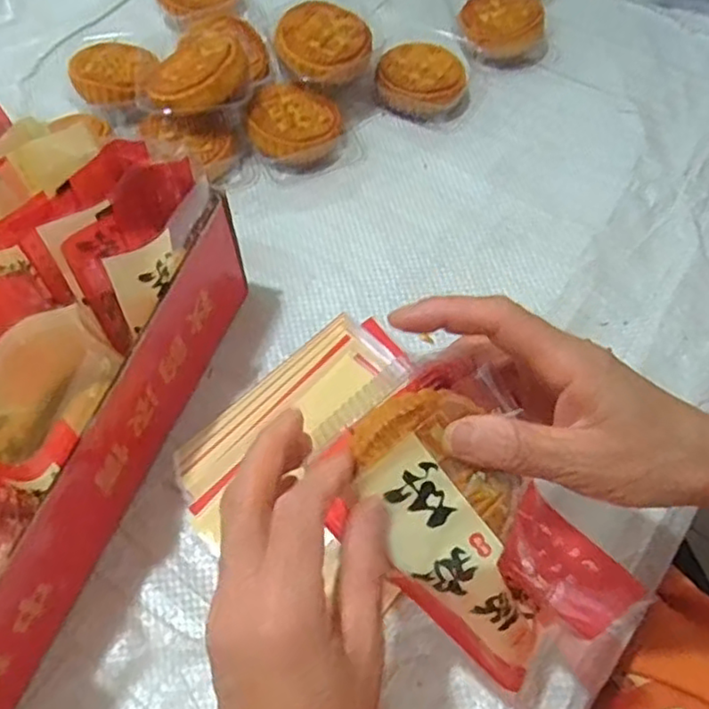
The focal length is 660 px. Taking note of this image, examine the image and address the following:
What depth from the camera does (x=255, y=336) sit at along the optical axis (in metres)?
0.46

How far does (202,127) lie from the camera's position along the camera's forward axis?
0.52 metres

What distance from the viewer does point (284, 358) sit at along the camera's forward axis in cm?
45.6

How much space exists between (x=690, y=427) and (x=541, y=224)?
28.2 cm

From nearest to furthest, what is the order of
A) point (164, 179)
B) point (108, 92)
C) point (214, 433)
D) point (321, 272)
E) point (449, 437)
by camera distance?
1. point (449, 437)
2. point (164, 179)
3. point (214, 433)
4. point (321, 272)
5. point (108, 92)

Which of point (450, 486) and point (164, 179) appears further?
point (164, 179)

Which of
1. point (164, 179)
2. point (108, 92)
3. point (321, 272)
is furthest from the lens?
point (108, 92)

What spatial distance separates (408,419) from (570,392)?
6.4cm

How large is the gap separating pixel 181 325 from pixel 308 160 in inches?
7.81

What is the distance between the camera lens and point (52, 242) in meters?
0.34

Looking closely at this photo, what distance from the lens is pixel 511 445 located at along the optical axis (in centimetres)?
25.4

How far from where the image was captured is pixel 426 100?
53.8 centimetres

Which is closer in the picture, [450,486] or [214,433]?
[450,486]

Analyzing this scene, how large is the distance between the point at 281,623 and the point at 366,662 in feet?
0.13

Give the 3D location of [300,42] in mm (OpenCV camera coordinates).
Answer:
(-42, -244, 519)

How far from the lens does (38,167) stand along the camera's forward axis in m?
0.38

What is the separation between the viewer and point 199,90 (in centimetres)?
48.6

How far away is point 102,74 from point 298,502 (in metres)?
0.46

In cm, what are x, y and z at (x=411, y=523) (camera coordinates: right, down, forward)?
(2.3, 6.8, 26.6)

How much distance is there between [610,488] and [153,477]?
27.9cm

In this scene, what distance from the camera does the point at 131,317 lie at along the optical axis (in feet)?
1.16

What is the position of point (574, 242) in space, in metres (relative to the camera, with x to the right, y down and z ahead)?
(0.163, -0.083, 0.494)

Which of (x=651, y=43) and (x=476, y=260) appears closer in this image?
(x=476, y=260)
